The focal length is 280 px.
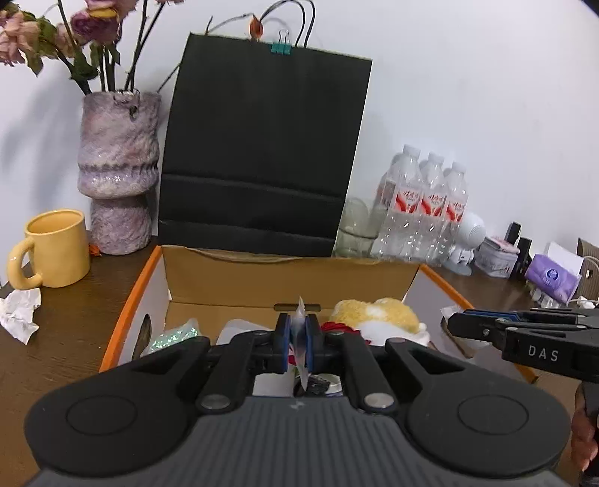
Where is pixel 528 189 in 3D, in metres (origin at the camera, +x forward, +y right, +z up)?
(0.581, 0.660, 0.175)

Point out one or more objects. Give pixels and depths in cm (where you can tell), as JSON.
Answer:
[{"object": "crumpled tissue", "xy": [21, 313]}, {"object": "yellow plush", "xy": [378, 313], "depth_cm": 24.9}, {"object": "thin clear packet", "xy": [300, 330]}]

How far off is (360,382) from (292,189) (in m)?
0.326

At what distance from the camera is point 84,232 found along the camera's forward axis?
293mm

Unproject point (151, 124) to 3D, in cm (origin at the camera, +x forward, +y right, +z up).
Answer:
(32.4, -20.5, 17.7)

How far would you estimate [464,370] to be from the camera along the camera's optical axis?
66 millimetres

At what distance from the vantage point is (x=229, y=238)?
1.264ft

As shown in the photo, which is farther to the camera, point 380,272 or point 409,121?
point 409,121

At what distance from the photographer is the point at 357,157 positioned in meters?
0.486

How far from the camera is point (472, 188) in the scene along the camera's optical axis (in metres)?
0.552

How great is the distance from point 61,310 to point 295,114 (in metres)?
0.379

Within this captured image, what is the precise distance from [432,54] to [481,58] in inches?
5.92

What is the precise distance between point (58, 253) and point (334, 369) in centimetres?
34.5

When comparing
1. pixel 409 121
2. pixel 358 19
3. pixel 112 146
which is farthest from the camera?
pixel 409 121

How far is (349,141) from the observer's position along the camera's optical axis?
0.348 m

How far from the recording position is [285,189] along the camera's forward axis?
37.0 cm

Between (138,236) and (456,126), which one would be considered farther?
(456,126)

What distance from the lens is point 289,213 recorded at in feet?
1.260
